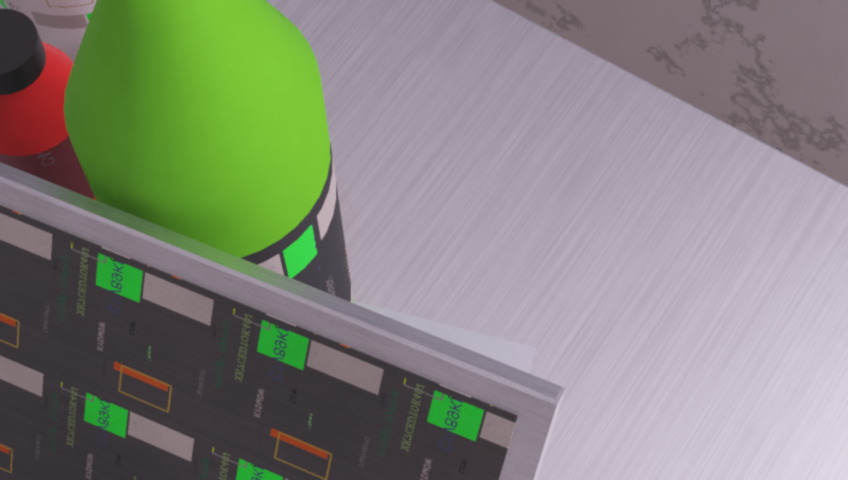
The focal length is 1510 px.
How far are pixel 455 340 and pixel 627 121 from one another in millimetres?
128

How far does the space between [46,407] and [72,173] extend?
16.2cm

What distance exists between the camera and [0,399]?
0.469 metres

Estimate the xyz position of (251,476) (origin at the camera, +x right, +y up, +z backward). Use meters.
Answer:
(-0.051, -0.070, -0.444)

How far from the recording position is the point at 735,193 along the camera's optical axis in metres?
0.637

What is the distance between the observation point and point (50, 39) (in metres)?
0.645

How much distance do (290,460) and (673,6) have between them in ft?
1.898

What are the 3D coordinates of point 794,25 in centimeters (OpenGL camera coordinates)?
(21.8, 12.6, -88.5)

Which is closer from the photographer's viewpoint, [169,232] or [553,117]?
[169,232]

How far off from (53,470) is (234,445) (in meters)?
0.072

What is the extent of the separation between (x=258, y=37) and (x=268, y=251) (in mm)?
77

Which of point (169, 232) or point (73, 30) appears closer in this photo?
point (169, 232)

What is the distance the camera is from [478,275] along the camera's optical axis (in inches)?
24.49

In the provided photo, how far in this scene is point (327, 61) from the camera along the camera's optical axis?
2.210 feet

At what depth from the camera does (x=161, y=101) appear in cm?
40.4

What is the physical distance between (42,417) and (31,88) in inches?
5.88

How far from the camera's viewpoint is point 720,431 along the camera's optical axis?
0.588m

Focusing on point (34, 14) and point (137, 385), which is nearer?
point (137, 385)

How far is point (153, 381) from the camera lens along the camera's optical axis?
1.445 ft

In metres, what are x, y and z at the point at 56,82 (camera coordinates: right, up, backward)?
(-0.139, 0.060, -0.570)

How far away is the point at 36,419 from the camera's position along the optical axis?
0.467 metres
